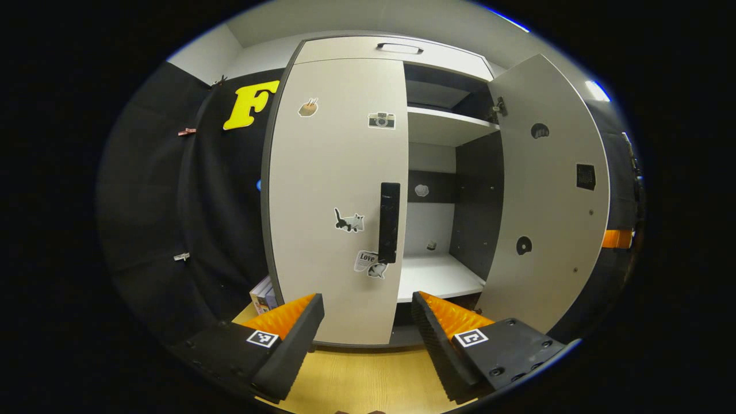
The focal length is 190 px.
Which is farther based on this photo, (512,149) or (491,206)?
(491,206)

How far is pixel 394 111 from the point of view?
0.963 feet

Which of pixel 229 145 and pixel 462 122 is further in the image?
pixel 229 145

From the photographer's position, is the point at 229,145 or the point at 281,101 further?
the point at 229,145

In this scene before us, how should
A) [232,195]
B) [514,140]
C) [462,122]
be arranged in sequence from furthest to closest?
[232,195]
[462,122]
[514,140]

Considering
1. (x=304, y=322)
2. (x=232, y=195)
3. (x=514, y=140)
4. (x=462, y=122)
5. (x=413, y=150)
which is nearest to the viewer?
(x=304, y=322)

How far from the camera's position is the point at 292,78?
27.9 centimetres

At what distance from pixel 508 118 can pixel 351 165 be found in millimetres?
357

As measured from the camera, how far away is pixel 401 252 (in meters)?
0.33

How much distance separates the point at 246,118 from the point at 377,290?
3.066 ft

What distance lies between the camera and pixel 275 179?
1.001 ft

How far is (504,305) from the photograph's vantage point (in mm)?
264

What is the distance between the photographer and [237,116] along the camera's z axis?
0.61 metres

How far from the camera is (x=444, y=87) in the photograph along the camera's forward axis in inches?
14.79

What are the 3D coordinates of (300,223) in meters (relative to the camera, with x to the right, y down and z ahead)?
(-0.121, 0.029, 0.318)

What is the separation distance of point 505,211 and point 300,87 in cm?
52.9

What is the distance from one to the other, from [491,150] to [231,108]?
1094mm

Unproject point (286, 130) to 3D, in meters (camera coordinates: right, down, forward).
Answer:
(-0.153, -0.171, 0.294)

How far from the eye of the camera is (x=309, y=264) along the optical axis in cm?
33.0

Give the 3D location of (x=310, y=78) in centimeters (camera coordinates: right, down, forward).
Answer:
(-12.1, -31.6, 28.1)

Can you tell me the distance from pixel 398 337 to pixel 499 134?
65.8cm

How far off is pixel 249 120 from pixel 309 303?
0.91m

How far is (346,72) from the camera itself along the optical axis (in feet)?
0.92
